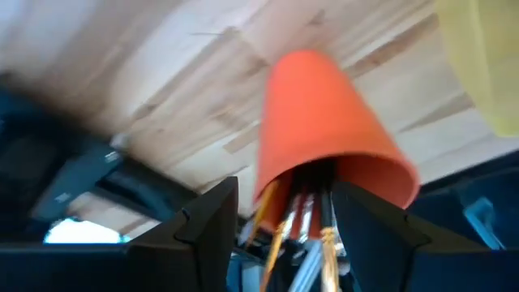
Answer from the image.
Starting from the current fingertip position, how should the arm move in the gripper frame to reach the red cup near <324, 138>? (in cm) Round it.
right by 2, up by 2, forward by 1
